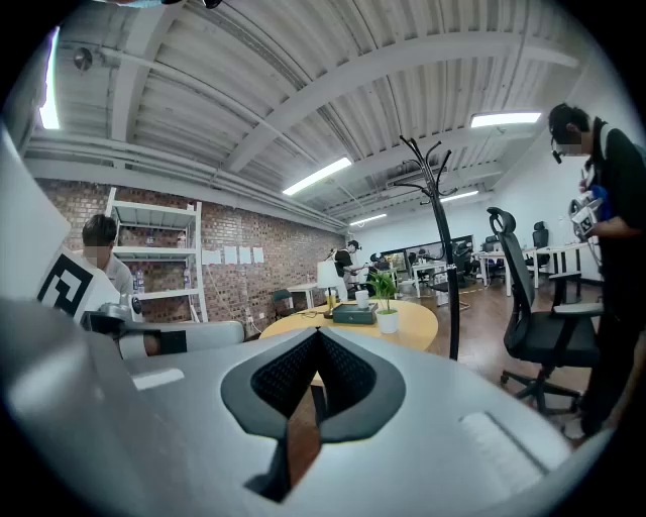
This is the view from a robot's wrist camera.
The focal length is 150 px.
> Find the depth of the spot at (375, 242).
About 5.1 metres.
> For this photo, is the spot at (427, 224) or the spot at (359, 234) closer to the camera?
The spot at (427, 224).
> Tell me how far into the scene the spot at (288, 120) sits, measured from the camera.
About 1.3 metres.
